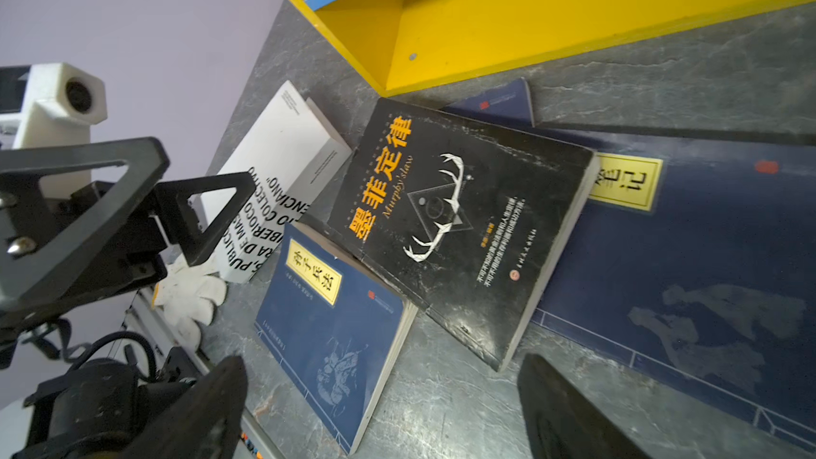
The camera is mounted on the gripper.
### How far must you still advance to be level with the black book at (458, 221)?
1: 15 centimetres 2: 4 centimetres 3: 8 centimetres
1: 15 centimetres

### What's the spacing between the jaw tips and the half-covered navy book at (711, 271)?
1: 9 centimetres 2: 4 centimetres 3: 2 centimetres 4: 20 centimetres
4: 20 centimetres

### Would you say the black book at (458, 221) is left or right of the gripper?
1: left 2: right
2: right

### If the gripper moves 70 centimetres in the direction it points, is it still short of the white book at (275, 151), or not?
1: No 2: Yes
1: No

### How far apart sideways are the gripper tips and the white book at (275, 151), and in what direction?
1: left 13 centimetres 2: right 13 centimetres
1: left 13 centimetres

